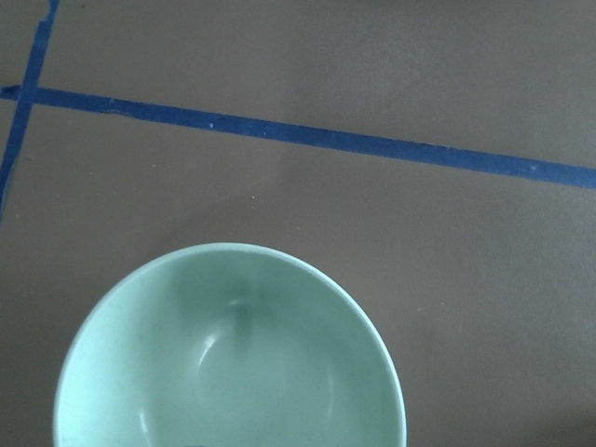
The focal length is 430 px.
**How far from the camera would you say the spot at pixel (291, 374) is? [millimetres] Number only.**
206

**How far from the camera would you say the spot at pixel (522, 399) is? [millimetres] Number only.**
203

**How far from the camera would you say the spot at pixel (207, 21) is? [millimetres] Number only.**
243

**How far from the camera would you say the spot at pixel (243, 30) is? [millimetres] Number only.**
240

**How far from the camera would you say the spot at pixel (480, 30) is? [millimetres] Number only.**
227

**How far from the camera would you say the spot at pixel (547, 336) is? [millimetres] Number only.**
205

